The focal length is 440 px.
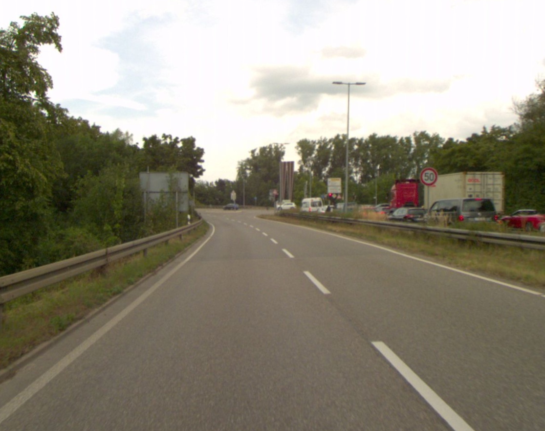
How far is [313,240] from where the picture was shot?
21509 millimetres

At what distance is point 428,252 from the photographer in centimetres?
1424

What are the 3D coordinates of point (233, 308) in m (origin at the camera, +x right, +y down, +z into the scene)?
(-0.70, 1.59, 7.56)

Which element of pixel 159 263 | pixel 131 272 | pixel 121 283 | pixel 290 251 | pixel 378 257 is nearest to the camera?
pixel 121 283

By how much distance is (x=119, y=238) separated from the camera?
2245 centimetres

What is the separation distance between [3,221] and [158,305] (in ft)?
47.9

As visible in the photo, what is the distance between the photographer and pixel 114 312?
24.3 feet

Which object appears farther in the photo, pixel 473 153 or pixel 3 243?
pixel 473 153

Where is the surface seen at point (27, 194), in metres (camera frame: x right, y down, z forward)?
(-11.11, -0.91, 19.34)

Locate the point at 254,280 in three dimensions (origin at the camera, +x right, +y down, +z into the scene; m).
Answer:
(-0.47, 1.51, 10.31)

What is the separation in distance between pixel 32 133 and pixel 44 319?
17371 mm

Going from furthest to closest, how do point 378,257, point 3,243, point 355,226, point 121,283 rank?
point 355,226 → point 3,243 → point 378,257 → point 121,283

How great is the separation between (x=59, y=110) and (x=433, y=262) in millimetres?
19771

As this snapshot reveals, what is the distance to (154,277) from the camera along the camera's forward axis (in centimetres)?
1100

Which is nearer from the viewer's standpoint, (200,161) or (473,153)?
(200,161)

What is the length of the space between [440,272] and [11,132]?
18.1 m

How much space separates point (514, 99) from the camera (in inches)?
2197

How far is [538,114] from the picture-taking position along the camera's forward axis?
174ft

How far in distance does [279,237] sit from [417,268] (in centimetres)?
1280

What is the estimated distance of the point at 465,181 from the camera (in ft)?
91.2

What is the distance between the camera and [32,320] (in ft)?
20.2

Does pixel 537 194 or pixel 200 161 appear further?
pixel 200 161

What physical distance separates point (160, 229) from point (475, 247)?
627 inches
